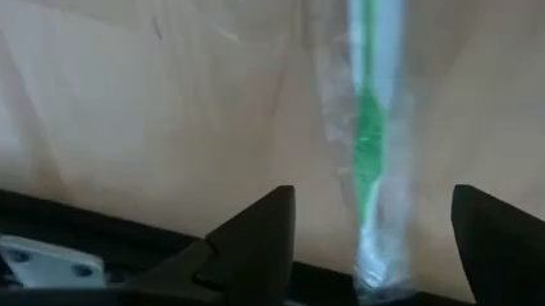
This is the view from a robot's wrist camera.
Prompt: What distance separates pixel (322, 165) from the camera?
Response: 17.6cm.

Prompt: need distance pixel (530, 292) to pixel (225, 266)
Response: 5.1cm.

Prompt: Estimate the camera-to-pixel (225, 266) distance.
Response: 6.8cm.

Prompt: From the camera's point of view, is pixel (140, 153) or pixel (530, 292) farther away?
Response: Pixel (140, 153).

